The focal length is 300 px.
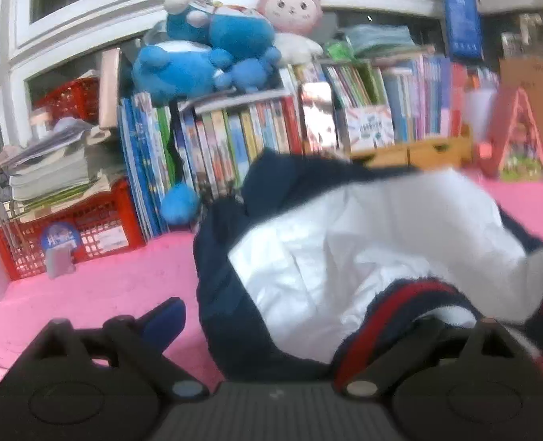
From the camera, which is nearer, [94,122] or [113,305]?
[113,305]

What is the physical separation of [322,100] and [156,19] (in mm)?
461

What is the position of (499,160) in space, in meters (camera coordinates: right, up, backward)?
(0.519, 0.141, -0.522)

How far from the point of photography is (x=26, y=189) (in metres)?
0.416

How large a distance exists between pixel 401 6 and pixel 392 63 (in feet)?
1.009

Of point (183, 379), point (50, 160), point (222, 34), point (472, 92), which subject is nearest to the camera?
point (183, 379)

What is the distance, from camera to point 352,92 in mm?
635

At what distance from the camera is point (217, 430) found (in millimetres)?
46

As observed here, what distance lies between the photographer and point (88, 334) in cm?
8.0

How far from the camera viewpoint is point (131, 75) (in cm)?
49.8

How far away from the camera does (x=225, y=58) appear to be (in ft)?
1.736

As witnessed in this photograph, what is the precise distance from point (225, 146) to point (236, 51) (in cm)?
20.2

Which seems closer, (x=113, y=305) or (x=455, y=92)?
(x=113, y=305)

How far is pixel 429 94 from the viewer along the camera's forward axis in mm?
636

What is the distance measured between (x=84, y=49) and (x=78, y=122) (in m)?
0.335

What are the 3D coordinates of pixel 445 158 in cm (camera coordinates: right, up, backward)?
(43.7, 16.0, -64.7)

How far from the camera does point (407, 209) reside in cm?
31.5
